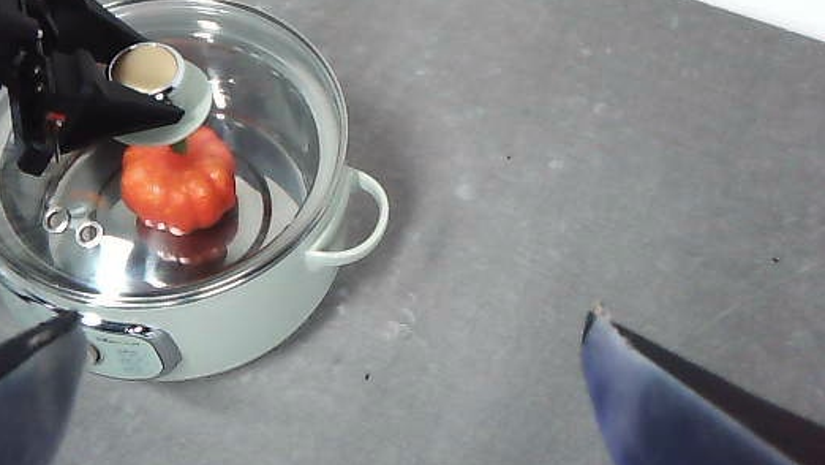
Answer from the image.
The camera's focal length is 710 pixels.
Q: Compared with the jaws, is the orange pumpkin at <180, 177> on the left or the right?
A: Left!
Q: The pot at <245, 306>: still ahead of the fingertips after they advance 40 cm in the direction they face?
A: no
Q: Should the hand be moved left or right to match up with the lid at <278, 116>?
A: Left, judging by the image.
Q: What is the depth gap between the gripper fingertips and the orange pumpkin at <180, 177>, along the approach direction only?
A: Approximately 33.0 cm.
Q: Left or right of the gripper: the pot at <245, 306>?
A: Looks like left.
Q: If we only count the gripper's forward direction, how far is the lid at <278, 116> from the fingertips?
A: 40.3 cm from the fingertips.
